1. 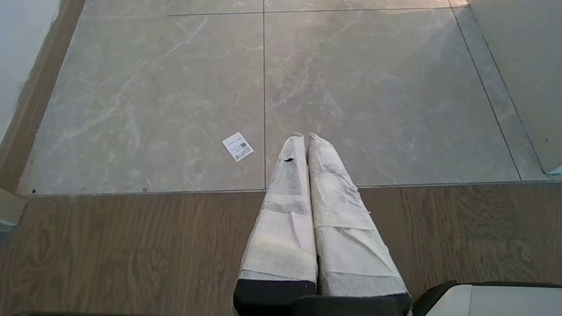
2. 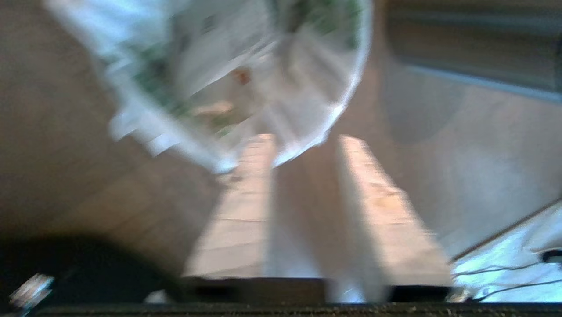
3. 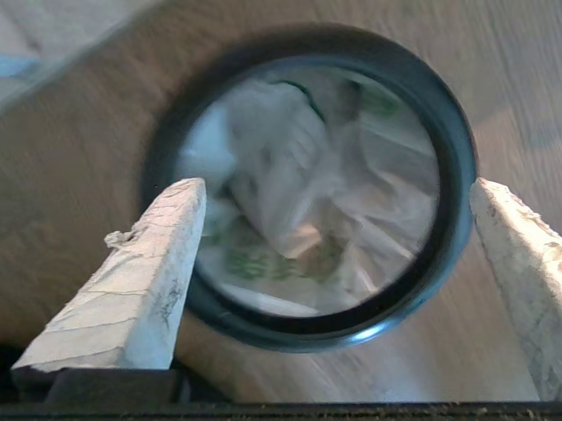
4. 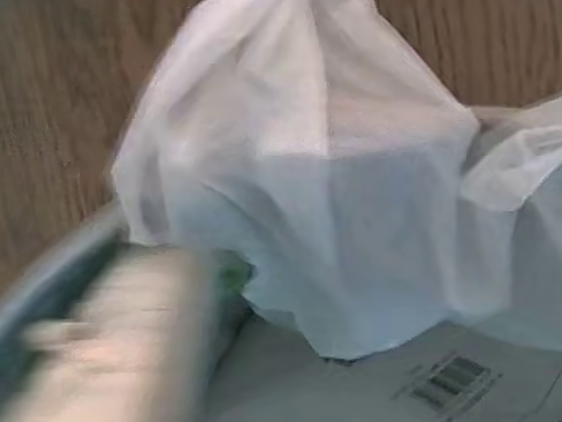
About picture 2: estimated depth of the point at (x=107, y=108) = 494 millimeters
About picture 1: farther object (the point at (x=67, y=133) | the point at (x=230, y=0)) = The point at (x=230, y=0)
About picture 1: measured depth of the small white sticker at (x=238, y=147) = 824 millimeters
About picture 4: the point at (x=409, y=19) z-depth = 420 millimeters
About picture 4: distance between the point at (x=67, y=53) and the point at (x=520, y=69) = 266 millimeters
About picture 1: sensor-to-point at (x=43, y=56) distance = 881 millimeters
